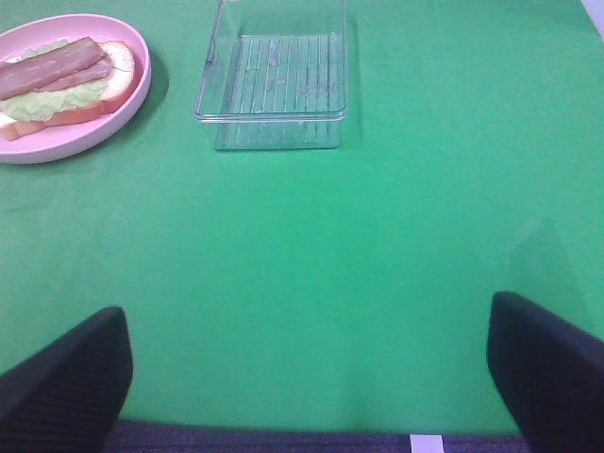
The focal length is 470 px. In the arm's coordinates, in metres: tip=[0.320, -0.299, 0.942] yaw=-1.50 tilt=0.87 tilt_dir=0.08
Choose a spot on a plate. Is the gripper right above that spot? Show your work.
Plate: at (58, 142)
Spot straight below the gripper: (299, 416)
Offset right in the picture ≈ -0.229 m
Offset up in the picture ≈ 0.248 m
Picture right, in the arm's axes = (cos(yaw), sin(yaw)) = (cos(-1.50), sin(-1.50)) = (0.071, -0.997)
Picture up, in the arm's axes = (-sin(yaw), cos(yaw)) = (0.997, 0.071)
Move = offset right × picture right + offset up × picture up = -0.229 × (0.071, -0.997) + 0.248 × (0.997, 0.071) = (0.231, 0.246) m
Target = tip + move = (0.320, -0.299) + (0.231, 0.246) = (0.551, -0.053) m
Length of the move = √(0.231² + 0.246²) = 0.337 m
Lined up (within 0.02 m)? 0.337 ≥ 0.02, so no
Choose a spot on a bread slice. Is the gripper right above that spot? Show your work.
Bread slice: at (123, 80)
Spot straight below the gripper: (299, 416)
Offset right in the picture ≈ -0.172 m
Offset up in the picture ≈ 0.311 m
Picture right, in the arm's axes = (cos(yaw), sin(yaw)) = (cos(-1.50), sin(-1.50)) = (0.071, -0.997)
Picture up, in the arm's axes = (-sin(yaw), cos(yaw)) = (0.997, 0.071)
Move = offset right × picture right + offset up × picture up = -0.172 × (0.071, -0.997) + 0.311 × (0.997, 0.071) = (0.298, 0.194) m
Target = tip + move = (0.320, -0.299) + (0.298, 0.194) = (0.618, -0.105) m
Length of the move = √(0.298² + 0.194²) = 0.356 m
Lined up (within 0.02 m)? 0.356 ≥ 0.02, so no
